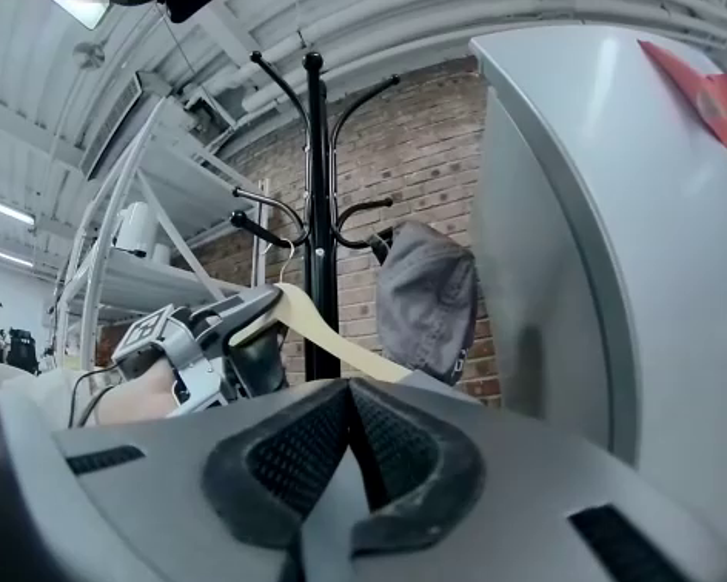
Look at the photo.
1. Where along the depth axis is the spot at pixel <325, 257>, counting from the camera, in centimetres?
I'd say 32.6 cm.
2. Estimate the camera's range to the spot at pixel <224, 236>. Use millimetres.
Its depth is about 1177 mm.
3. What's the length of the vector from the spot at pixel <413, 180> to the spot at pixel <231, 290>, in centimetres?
Around 81.6 cm.
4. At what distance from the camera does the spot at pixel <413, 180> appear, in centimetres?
84.0 cm or so.
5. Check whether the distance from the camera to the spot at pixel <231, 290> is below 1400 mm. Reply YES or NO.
YES
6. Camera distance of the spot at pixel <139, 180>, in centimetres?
Roughly 45.6 cm.
